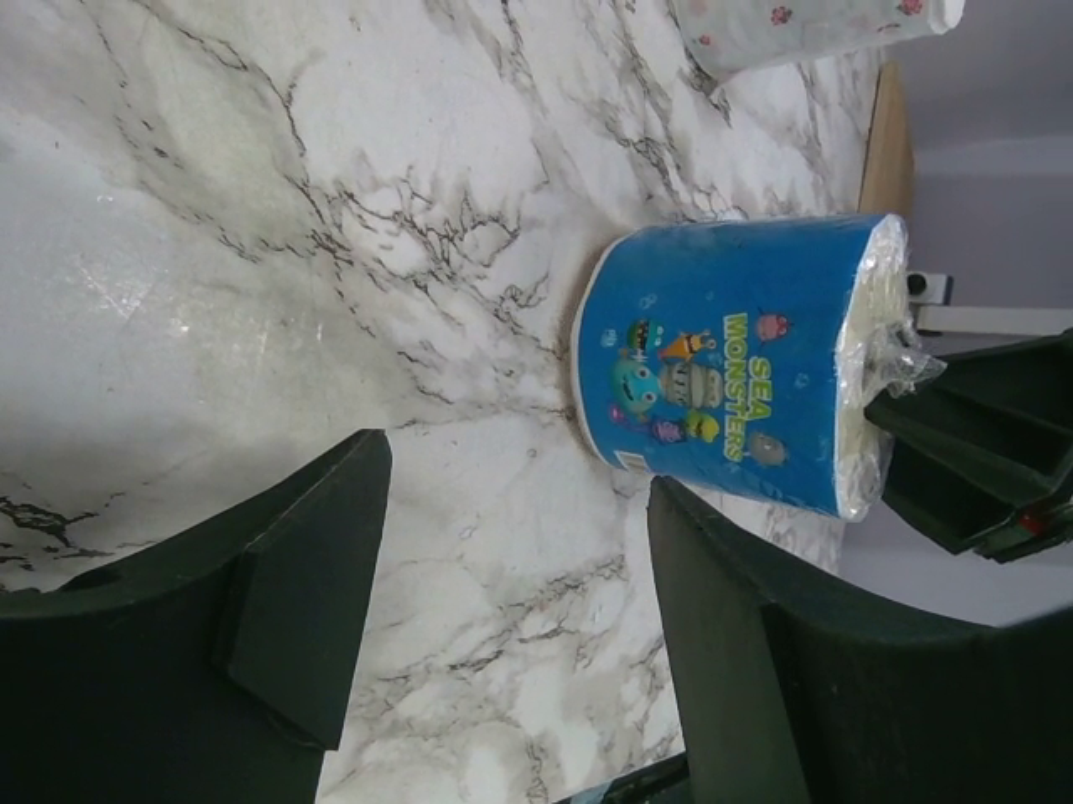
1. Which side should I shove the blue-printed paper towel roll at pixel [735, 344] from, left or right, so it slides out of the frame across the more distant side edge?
right
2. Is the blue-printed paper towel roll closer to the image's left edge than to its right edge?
no
